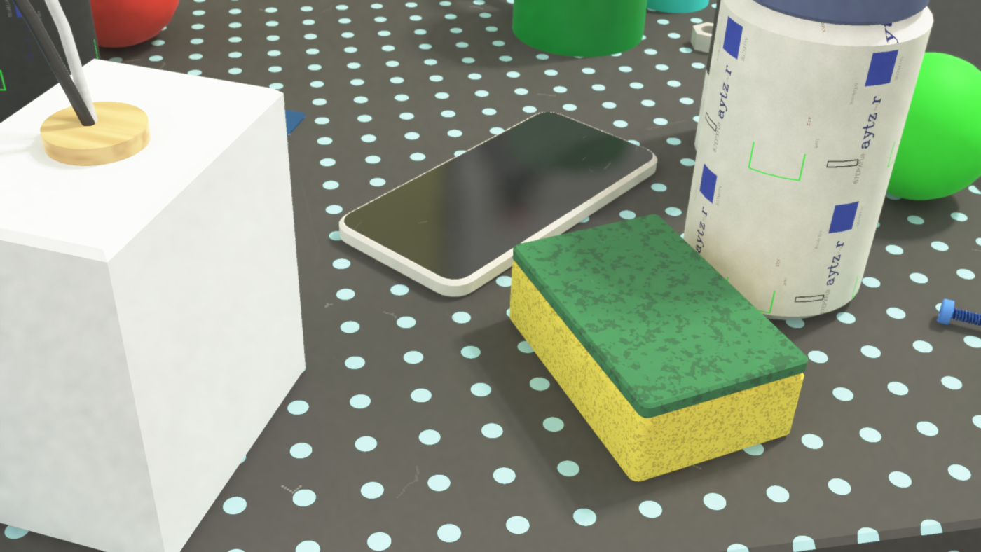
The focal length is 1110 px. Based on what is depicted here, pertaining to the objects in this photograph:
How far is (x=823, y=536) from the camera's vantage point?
0.340 meters

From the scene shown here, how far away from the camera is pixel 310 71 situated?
59.9 cm

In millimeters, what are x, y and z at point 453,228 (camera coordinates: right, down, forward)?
(-15, -20, 461)

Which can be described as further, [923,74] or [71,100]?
[923,74]

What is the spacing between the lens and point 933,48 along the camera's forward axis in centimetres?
292.4

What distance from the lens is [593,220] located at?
485mm

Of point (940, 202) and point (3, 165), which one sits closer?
point (3, 165)

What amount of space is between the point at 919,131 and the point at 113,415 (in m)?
0.345

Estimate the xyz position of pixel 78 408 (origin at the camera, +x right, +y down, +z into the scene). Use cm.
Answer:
(-10.8, 3.5, 29.1)

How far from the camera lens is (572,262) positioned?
1.303 ft

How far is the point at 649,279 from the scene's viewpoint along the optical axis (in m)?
0.390

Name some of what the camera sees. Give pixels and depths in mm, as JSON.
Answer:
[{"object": "phone", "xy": [495, 202], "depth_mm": 479}]

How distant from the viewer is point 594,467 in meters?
0.361

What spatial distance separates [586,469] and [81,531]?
0.508 feet

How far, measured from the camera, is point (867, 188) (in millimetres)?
396

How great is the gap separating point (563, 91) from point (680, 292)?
23.2cm

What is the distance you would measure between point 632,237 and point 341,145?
0.590 feet

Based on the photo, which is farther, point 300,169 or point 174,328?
point 300,169
